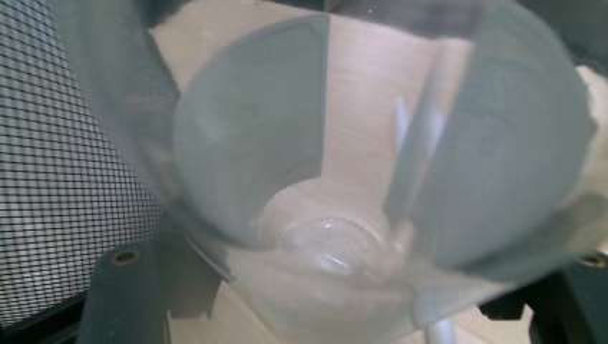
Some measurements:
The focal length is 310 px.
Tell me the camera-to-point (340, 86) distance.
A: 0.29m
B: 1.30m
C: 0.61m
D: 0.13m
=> A
